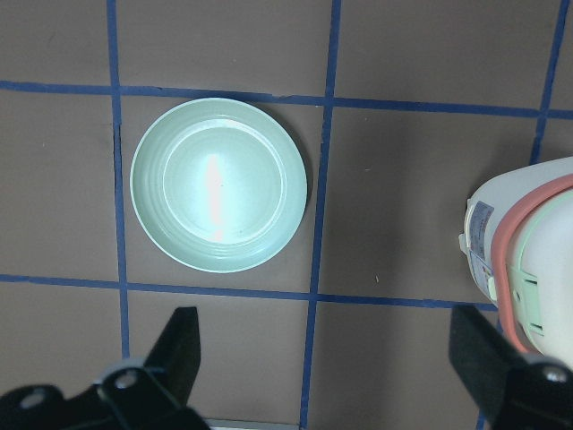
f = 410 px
Input: What's the range from the camera to the surface at (457,193)? Report lengths in cm.
Output: Maybe 48.7 cm.
Input: The cooker at (528,260) and the surface at (361,253): which of them is farther from the lens?
Output: The surface at (361,253).
Input: Which of these is closer to the viewer: the surface at (363,306) or the surface at (517,176)?
Output: The surface at (517,176), I think.
Input: In the actual world, the surface at (248,323) is how far from the cooker at (528,260)? Report lengths in cm.
Output: Best guess: 32.8 cm.
Input: How far do you reckon the surface at (363,306) is from the surface at (363,150)? Report lengths in cm.
Output: Around 19.2 cm.
Input: How far does the camera sit from the surface at (363,150)? Report lengths in cm.
Output: It's about 48.2 cm away.
Input: Please tell me the depth of the surface at (419,38) as seen from the camera. Report lengths in cm.
Output: I'd estimate 46.0 cm.
Input: depth of the surface at (248,323)
Report lengths in cm.
Output: Somewhere near 52.2 cm.
